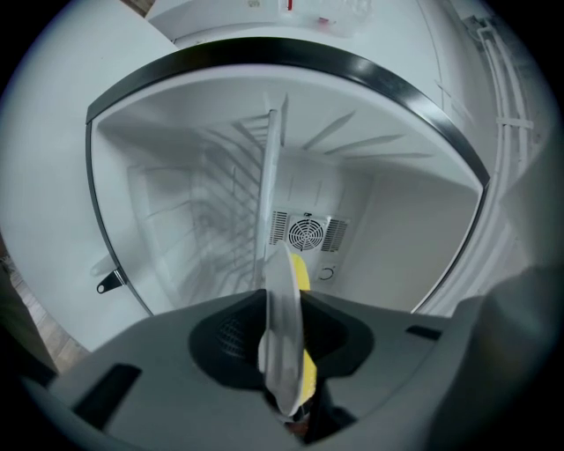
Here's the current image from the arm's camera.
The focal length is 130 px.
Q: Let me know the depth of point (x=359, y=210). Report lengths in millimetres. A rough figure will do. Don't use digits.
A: two hundred eighty-one millimetres
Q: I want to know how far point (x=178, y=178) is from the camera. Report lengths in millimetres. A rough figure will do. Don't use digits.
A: one hundred eighty-eight millimetres
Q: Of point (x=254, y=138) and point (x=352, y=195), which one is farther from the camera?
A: point (x=352, y=195)
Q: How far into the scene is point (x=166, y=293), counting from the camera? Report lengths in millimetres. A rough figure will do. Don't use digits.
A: one hundred seventy-nine millimetres
